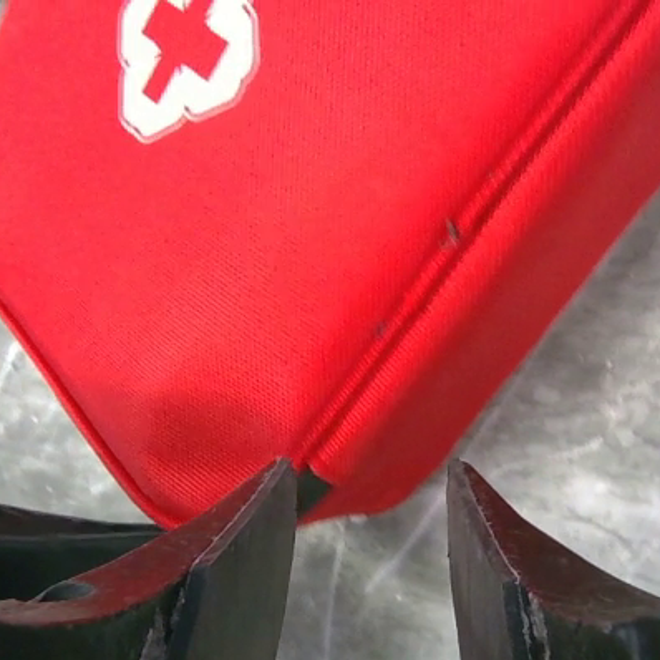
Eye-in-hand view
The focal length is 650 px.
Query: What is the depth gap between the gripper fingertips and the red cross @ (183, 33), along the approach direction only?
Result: 13.3 cm
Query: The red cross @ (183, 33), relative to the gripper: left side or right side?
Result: Left
